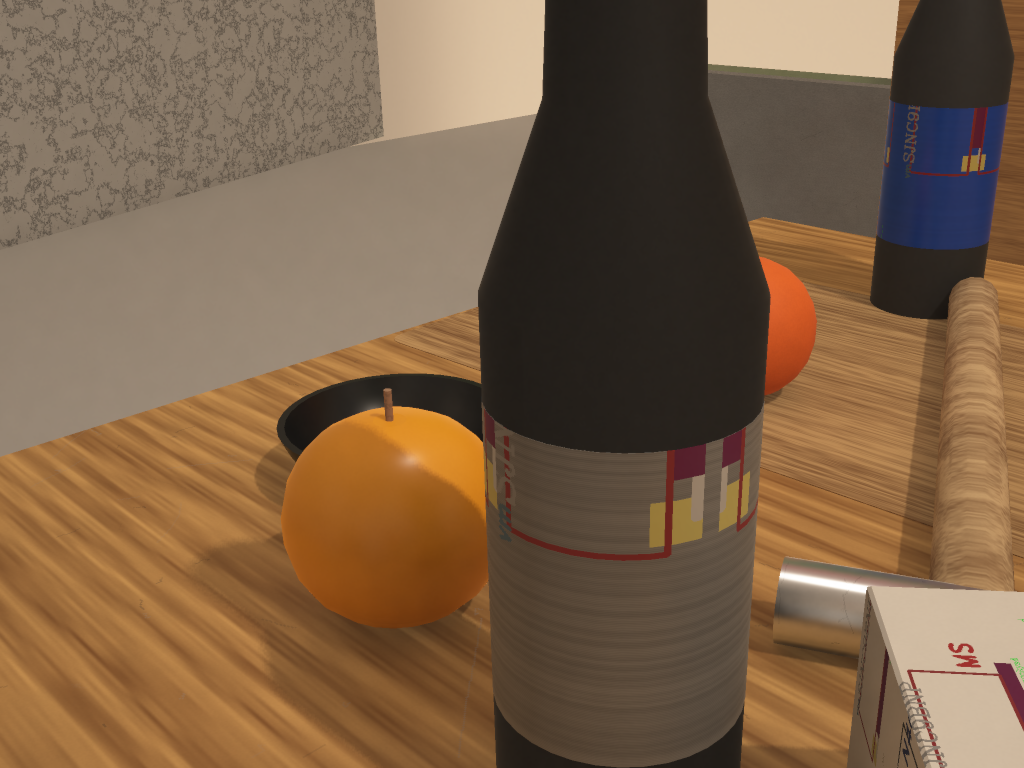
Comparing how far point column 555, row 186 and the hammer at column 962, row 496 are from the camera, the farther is the hammer at column 962, row 496.
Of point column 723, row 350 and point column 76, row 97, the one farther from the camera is point column 76, row 97.
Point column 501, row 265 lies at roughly 8.6 inches from the camera.
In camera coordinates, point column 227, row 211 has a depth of 172.6 inches.
